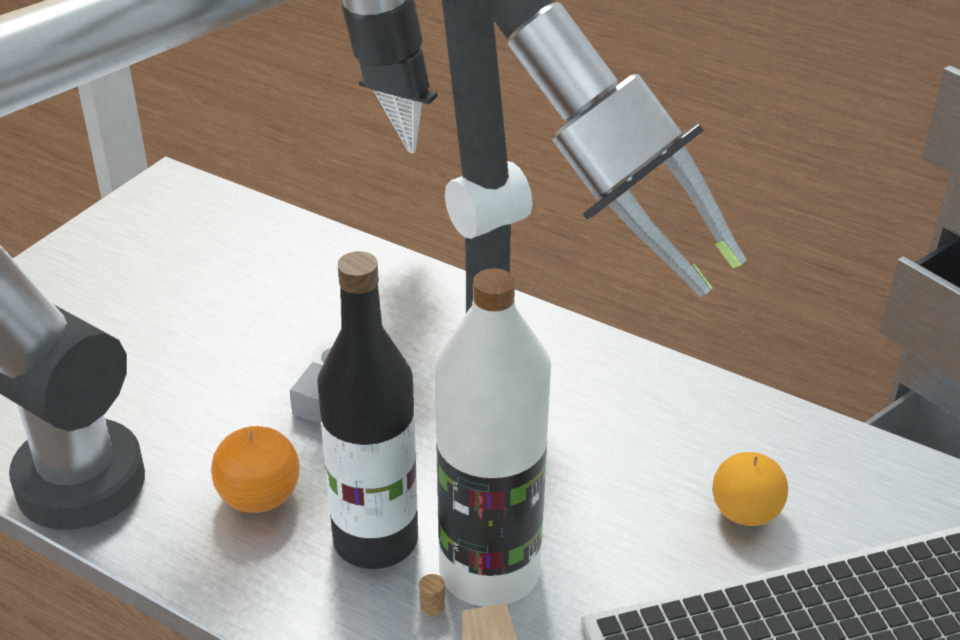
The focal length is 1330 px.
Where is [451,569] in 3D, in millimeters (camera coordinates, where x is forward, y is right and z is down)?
(1103, -24, 208)

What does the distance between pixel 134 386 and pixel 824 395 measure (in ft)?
4.783

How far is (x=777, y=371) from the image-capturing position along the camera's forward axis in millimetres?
2457

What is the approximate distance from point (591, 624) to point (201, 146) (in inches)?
86.49

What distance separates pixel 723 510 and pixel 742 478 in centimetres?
3.7

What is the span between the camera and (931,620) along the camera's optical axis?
1.082m

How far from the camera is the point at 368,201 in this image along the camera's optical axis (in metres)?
2.880

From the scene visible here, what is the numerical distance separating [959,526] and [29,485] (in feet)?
2.711

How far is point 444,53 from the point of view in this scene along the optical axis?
340.0cm

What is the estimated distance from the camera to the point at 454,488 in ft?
3.400

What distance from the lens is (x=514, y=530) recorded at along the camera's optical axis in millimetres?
1057

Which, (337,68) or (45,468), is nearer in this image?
(45,468)

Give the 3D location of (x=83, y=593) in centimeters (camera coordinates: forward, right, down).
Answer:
(204.8, -61.3, 42.3)

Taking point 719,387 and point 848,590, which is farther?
point 719,387

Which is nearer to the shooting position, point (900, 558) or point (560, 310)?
point (900, 558)

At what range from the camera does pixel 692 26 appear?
3.524m

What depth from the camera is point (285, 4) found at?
142.14 inches
